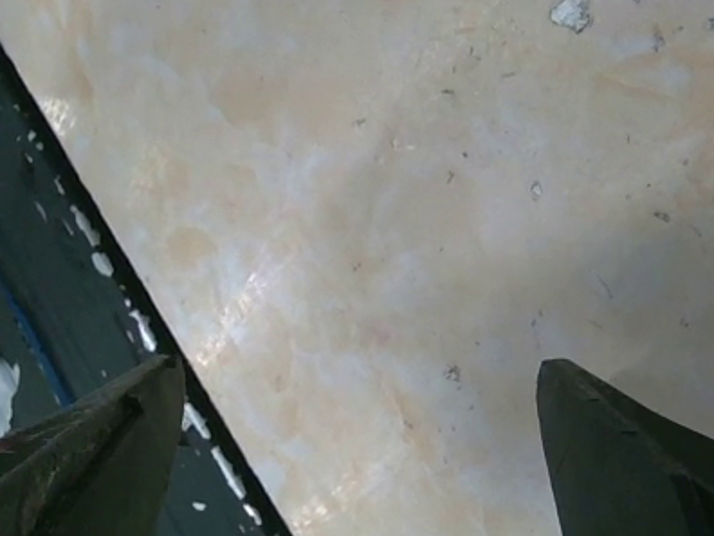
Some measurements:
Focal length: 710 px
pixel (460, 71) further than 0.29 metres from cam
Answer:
No.
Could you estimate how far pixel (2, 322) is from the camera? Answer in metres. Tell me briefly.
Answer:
It's 0.305 metres away.
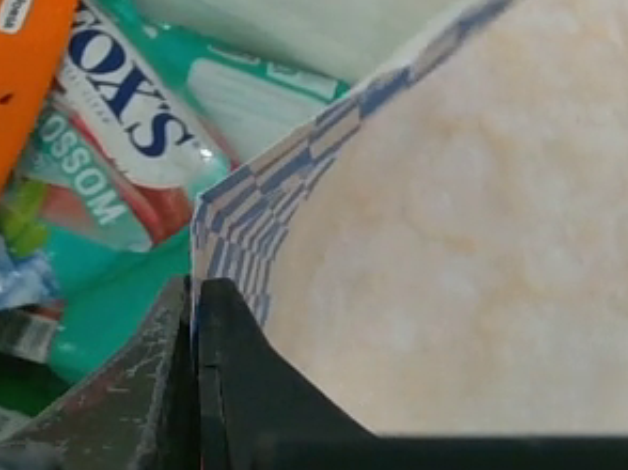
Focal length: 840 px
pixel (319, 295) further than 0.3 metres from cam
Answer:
Yes.
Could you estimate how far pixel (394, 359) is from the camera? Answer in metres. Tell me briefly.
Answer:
It's 0.400 metres away.
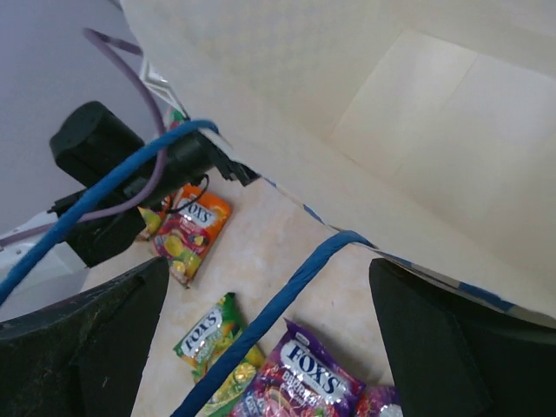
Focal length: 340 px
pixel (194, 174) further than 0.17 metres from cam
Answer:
Yes.
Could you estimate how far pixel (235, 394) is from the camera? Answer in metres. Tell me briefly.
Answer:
It's 0.466 metres away.
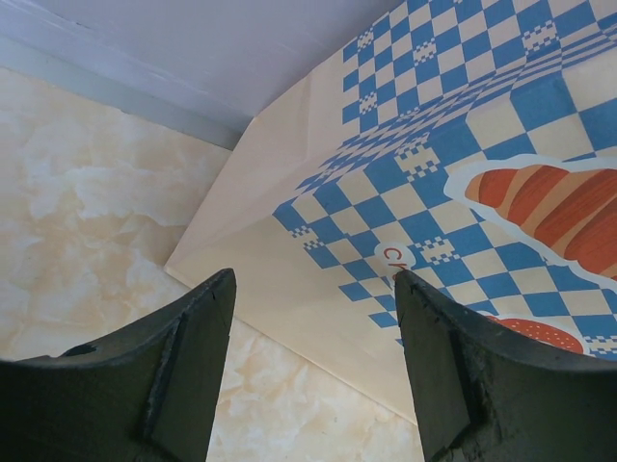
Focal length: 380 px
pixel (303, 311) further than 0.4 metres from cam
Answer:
No.
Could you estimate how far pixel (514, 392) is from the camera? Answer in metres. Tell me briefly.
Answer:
It's 0.060 metres away.
